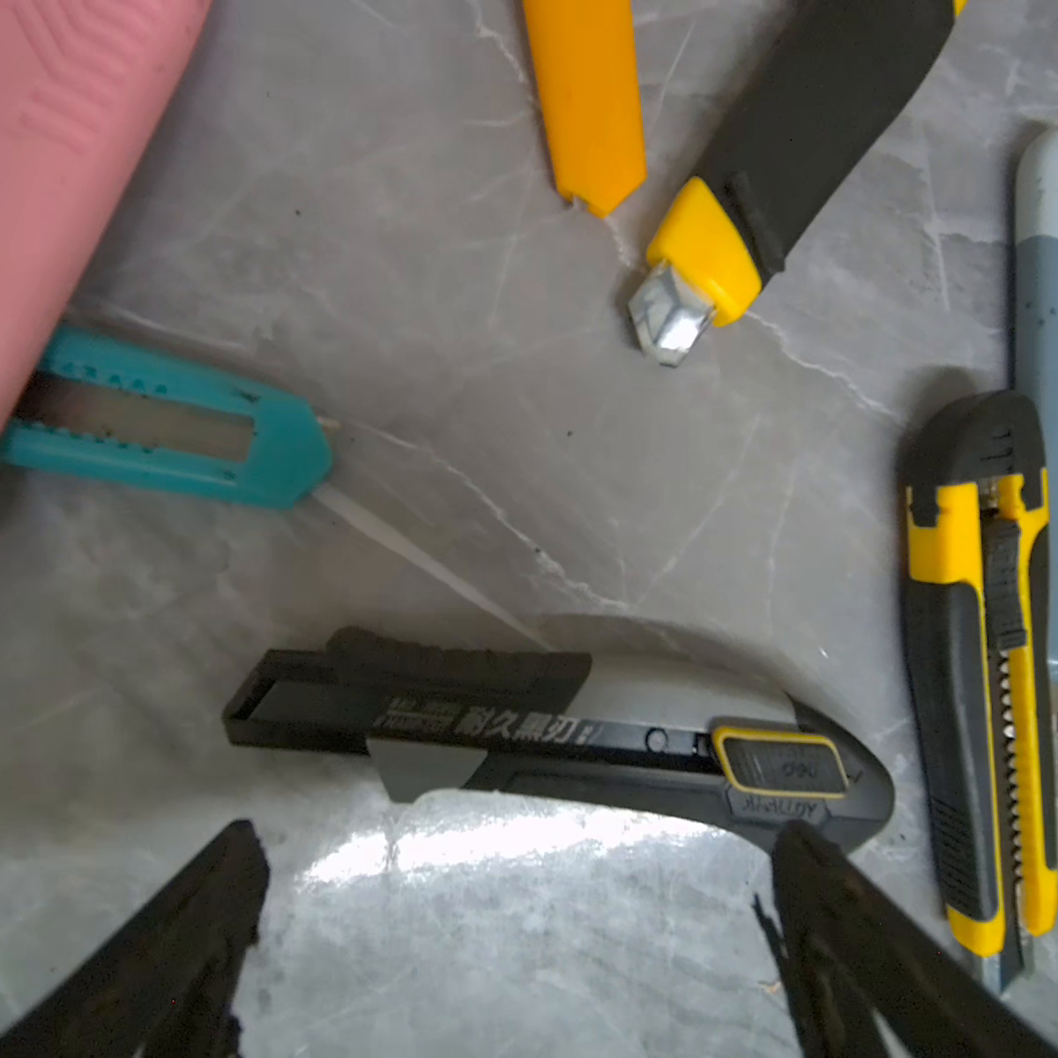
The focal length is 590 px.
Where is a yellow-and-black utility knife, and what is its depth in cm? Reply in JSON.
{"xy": [974, 600], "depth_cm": 15.5}
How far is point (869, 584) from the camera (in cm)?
16.8
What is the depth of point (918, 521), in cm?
16.0
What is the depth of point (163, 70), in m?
0.119
